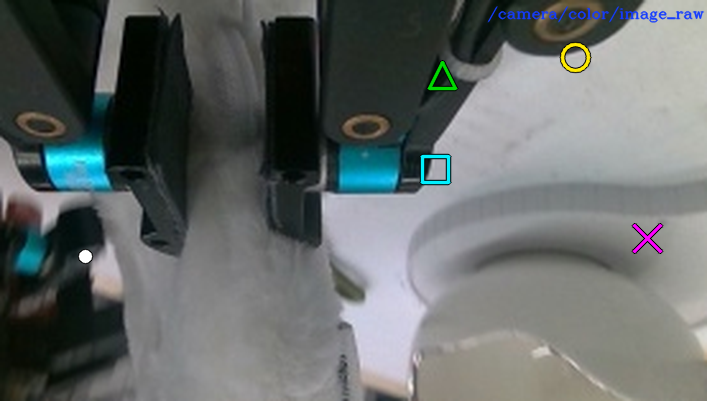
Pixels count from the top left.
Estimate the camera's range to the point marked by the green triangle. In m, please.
0.076

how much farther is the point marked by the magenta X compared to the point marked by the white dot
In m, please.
0.073

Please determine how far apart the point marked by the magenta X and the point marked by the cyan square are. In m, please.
0.101

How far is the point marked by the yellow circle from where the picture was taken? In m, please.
0.207

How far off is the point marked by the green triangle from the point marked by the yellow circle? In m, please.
0.151

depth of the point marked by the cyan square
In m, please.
0.277

